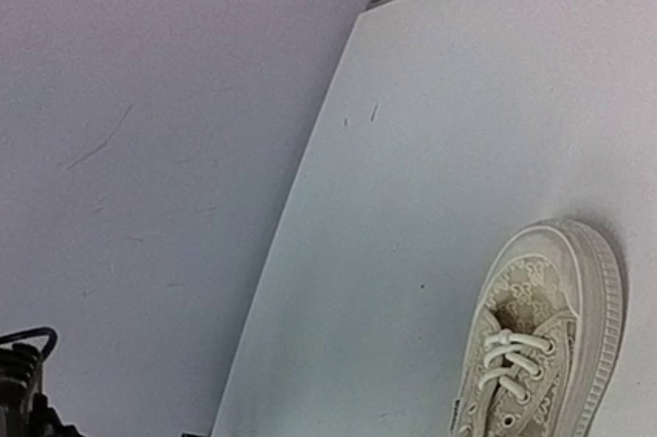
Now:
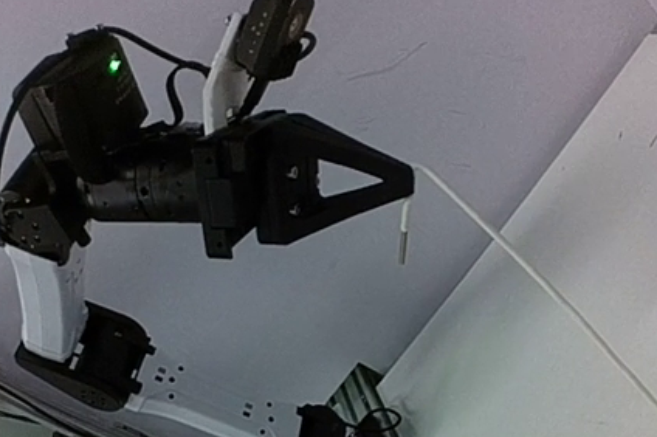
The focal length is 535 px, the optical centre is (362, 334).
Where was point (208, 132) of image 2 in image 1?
moved
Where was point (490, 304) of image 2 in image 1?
[272, 334]
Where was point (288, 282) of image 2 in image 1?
[85, 379]
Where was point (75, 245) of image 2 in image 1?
moved
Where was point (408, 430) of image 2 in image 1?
out of view
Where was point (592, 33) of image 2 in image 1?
[301, 34]
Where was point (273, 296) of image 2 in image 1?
[76, 397]
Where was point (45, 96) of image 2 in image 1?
moved
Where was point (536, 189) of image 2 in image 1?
[289, 206]
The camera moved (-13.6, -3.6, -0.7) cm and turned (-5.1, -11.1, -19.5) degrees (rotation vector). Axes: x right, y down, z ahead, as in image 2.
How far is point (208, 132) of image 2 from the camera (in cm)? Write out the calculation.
Match in image 1: it moved, so can't triangulate
Depth ≈ 26.6 cm
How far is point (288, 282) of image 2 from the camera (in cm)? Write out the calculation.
Match in image 1: (85, 379)
Lens distortion: too large to triangulate
Depth ≈ 74.7 cm
